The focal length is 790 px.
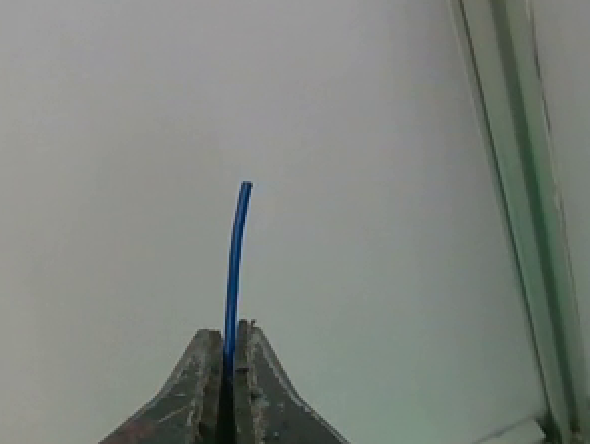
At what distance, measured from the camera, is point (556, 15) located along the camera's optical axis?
415 millimetres

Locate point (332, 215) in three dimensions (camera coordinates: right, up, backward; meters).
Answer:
(0.023, 0.004, -0.515)

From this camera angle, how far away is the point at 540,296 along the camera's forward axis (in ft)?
1.948

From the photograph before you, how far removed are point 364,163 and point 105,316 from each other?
194mm

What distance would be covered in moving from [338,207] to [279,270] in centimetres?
5.8

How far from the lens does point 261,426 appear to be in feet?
0.310

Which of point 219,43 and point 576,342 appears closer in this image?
point 219,43

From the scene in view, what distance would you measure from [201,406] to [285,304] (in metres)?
0.449

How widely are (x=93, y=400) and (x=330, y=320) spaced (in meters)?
0.179

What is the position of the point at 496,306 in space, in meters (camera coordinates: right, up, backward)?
(0.155, -0.066, -0.617)

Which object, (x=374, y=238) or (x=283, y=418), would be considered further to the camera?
(x=374, y=238)

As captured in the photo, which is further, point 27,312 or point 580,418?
point 580,418

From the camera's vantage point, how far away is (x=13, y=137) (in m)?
0.418

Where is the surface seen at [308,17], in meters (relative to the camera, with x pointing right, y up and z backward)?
(0.007, 0.110, -0.428)

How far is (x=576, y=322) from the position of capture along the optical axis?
605 millimetres

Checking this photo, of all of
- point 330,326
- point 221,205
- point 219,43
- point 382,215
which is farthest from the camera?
point 330,326

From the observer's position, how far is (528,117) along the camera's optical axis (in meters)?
0.483

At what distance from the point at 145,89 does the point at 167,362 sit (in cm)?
21.2

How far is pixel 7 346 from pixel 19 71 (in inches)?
7.63

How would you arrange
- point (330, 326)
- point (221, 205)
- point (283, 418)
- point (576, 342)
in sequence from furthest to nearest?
point (576, 342) → point (330, 326) → point (221, 205) → point (283, 418)

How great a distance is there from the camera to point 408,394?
25.57 inches

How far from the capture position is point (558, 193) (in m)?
0.521

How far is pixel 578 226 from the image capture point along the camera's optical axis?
51.4 cm
